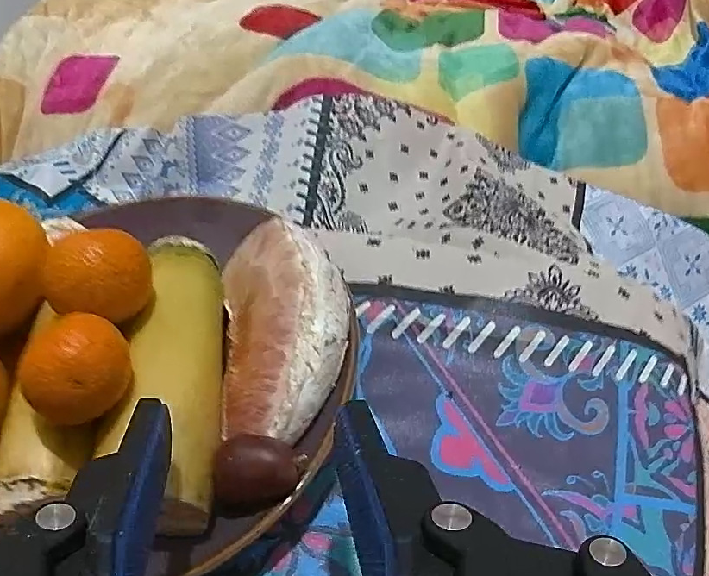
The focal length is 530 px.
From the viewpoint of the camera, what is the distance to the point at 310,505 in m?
0.16

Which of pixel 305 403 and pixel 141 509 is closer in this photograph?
pixel 141 509

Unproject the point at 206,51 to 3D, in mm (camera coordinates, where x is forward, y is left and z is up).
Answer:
(479, 139, 237)

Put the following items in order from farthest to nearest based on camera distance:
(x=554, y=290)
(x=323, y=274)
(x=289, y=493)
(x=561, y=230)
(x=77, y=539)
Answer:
1. (x=561, y=230)
2. (x=554, y=290)
3. (x=323, y=274)
4. (x=289, y=493)
5. (x=77, y=539)

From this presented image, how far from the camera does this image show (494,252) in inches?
9.08

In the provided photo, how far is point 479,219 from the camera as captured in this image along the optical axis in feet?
0.98

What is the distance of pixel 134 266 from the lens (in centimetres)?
15.6

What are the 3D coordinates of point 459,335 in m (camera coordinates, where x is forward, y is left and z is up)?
(0.203, -0.041, -0.018)

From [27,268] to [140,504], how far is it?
12.6 centimetres

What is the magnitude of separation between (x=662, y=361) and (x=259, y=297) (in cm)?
16.3

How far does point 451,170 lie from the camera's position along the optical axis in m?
0.35

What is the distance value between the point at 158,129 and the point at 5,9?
1400 mm

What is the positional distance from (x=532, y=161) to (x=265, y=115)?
0.711ft

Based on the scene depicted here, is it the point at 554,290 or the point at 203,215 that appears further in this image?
the point at 203,215

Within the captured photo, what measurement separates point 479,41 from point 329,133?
247mm

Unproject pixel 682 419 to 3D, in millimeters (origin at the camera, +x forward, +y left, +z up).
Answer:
(173, -129, -49)

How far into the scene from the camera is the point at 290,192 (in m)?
0.35

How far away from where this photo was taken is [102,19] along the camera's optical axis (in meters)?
0.55

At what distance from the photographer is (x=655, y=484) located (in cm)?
15.6

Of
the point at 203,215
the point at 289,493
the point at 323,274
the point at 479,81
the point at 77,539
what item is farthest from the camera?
the point at 479,81

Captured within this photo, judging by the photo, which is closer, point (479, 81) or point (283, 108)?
point (283, 108)

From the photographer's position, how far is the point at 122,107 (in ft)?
1.51

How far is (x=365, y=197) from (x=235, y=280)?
0.526 feet
